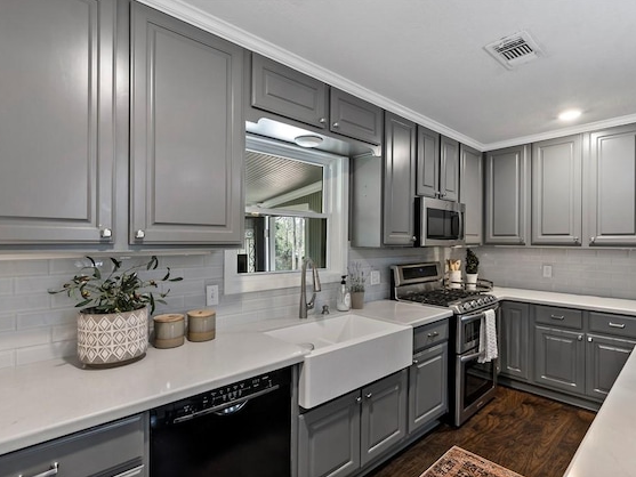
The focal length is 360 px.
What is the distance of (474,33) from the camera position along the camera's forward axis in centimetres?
177

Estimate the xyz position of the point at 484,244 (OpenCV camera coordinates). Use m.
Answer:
(1.82, 0.07, 3.87)

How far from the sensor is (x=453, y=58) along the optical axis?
202 cm

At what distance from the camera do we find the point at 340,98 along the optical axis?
231 cm

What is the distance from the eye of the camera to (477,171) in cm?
377

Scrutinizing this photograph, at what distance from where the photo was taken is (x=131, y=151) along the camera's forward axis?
4.80ft

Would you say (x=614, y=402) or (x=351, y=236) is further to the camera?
(x=351, y=236)

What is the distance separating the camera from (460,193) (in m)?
3.47

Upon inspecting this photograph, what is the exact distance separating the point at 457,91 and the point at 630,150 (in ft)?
5.61

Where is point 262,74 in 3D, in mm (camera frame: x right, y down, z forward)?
(-290, -859, 1899)

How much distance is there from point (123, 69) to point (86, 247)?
706mm

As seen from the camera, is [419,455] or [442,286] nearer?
[419,455]

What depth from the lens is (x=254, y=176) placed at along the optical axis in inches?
93.1

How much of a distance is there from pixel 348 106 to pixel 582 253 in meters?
2.81

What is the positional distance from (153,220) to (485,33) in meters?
1.81

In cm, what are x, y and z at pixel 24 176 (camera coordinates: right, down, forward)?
(-97, -21, 123)

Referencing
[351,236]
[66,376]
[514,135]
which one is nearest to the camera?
[66,376]

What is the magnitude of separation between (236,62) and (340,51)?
575mm

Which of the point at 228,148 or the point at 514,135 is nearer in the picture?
the point at 228,148

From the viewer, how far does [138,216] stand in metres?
1.48

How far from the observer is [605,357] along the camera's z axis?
2.81 meters

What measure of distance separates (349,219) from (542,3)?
5.63 feet

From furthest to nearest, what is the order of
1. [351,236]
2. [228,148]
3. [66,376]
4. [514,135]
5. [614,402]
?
[514,135] > [351,236] > [228,148] > [66,376] > [614,402]
